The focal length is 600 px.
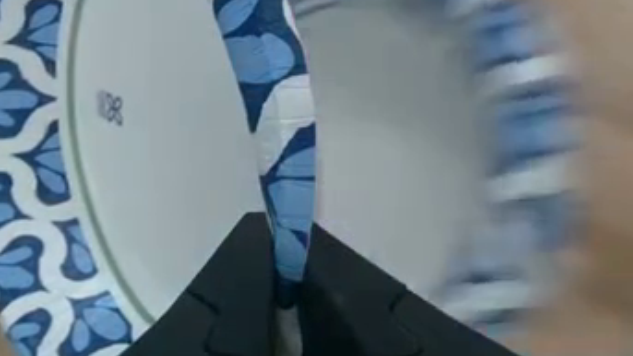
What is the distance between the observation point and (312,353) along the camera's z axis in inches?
3.39

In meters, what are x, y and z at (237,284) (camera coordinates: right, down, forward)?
(-0.010, 0.013, 0.076)

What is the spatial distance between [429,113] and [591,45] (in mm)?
59

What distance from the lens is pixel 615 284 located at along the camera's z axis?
0.702 feet

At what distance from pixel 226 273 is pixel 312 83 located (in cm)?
19.5

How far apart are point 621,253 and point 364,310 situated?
0.169 m

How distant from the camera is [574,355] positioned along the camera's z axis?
21.9 centimetres

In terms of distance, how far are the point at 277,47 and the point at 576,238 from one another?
0.556 feet

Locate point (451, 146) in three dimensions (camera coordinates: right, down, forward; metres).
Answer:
(0.048, -0.012, 0.228)

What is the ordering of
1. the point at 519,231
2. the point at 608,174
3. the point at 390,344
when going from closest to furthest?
the point at 390,344, the point at 519,231, the point at 608,174

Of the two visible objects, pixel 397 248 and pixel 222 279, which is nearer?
pixel 222 279

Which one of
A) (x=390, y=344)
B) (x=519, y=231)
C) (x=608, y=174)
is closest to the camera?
(x=390, y=344)

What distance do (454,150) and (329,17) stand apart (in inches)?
3.26

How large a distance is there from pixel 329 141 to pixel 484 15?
0.092 meters

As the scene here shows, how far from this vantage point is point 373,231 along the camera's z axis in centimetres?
24.4

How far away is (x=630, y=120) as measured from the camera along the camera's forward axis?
0.213m

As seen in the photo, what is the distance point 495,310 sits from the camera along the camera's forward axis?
0.172 meters

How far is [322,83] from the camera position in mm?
264

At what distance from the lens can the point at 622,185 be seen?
0.214 meters

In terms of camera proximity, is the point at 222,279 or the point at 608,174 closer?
the point at 222,279

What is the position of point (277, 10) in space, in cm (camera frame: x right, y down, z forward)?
(-0.6, -2.4, 8.5)

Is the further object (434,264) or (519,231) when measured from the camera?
(434,264)

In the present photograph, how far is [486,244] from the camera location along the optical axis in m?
0.179
